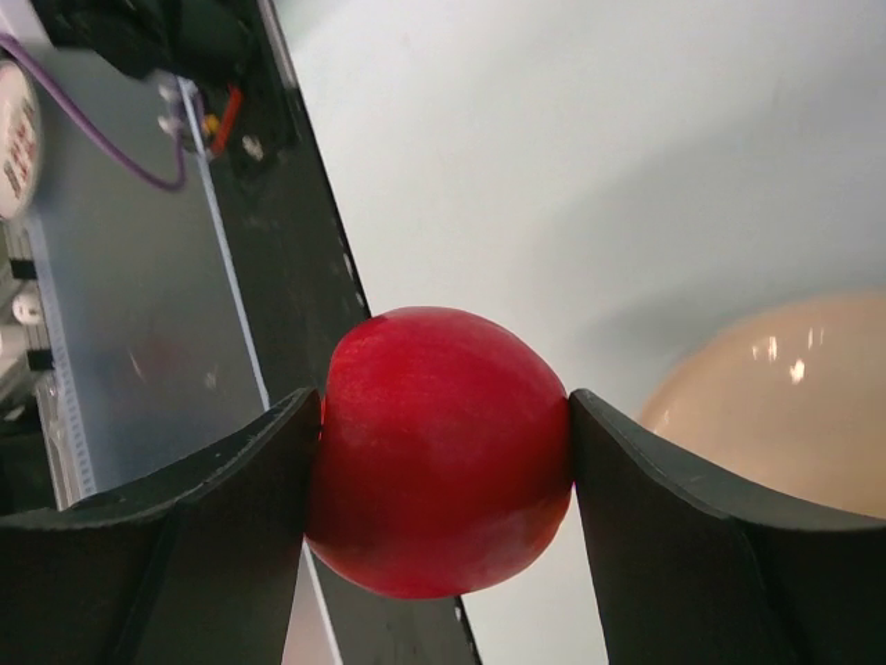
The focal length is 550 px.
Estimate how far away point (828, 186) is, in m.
0.223
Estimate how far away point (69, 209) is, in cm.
65.0
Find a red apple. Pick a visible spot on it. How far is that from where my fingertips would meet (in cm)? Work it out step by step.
Where the fingertips would meet: pixel (440, 391), depth: about 14.9 cm
Red apple: pixel (440, 450), depth: about 11.5 cm
Ahead = object depth - fingertip depth = 11.5 - 14.9 = -3.4 cm
Right of the fingertips: about 0.0 cm
Down from the fingertips: about 0.9 cm
Distance = sqrt(ahead^2 + right^2 + down^2) = sqrt((-3.4)^2 + 0.0^2 + 0.9^2) = 3.5 cm
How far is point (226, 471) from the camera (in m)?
0.088
